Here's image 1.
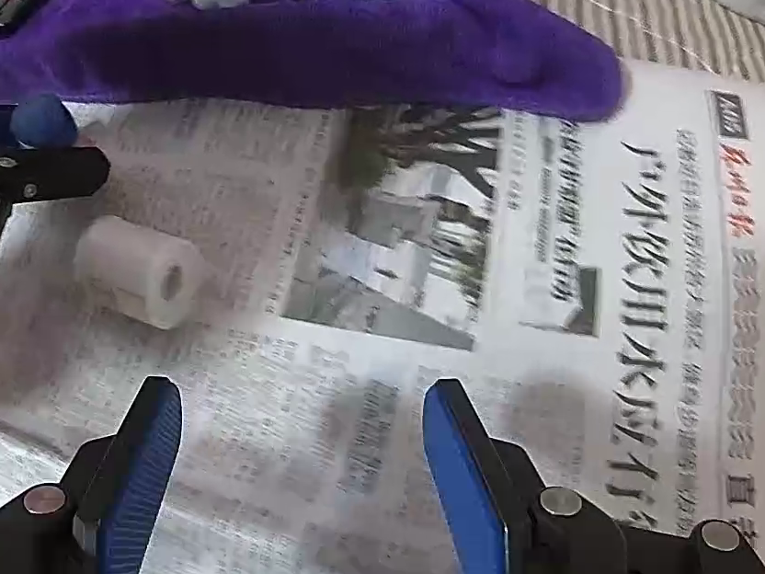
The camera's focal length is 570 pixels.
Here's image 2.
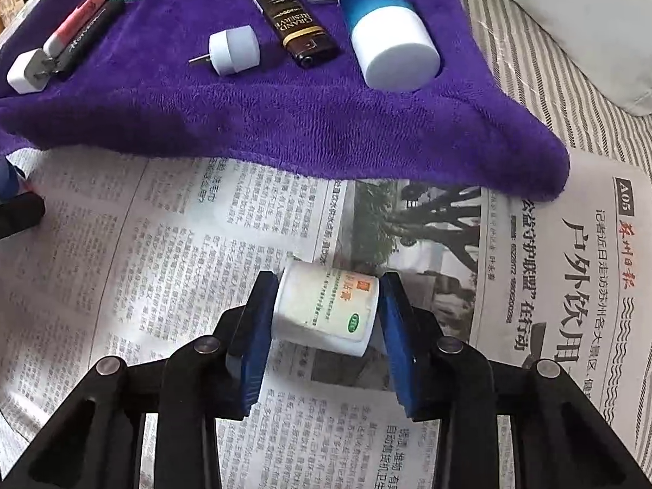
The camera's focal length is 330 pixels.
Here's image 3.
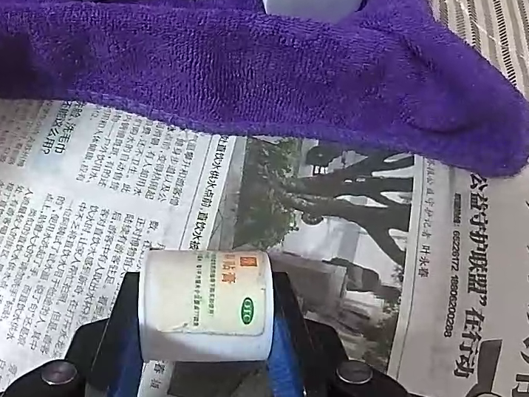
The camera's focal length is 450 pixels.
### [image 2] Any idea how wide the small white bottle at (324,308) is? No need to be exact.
About 3 cm, judging by the image.

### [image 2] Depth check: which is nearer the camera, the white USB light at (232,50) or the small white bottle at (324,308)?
the small white bottle

